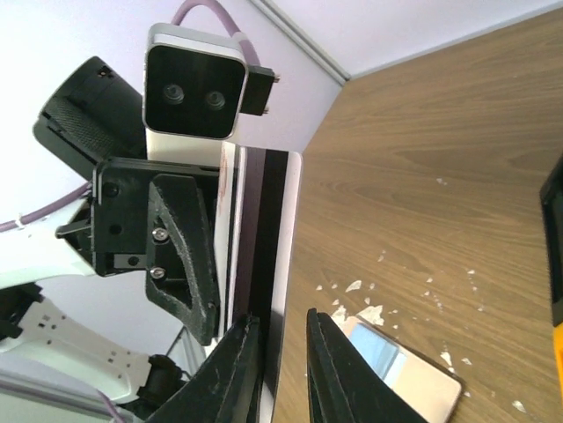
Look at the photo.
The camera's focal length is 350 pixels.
Which is farther out, point x=249, y=312 or point x=220, y=115? -> Point x=220, y=115.
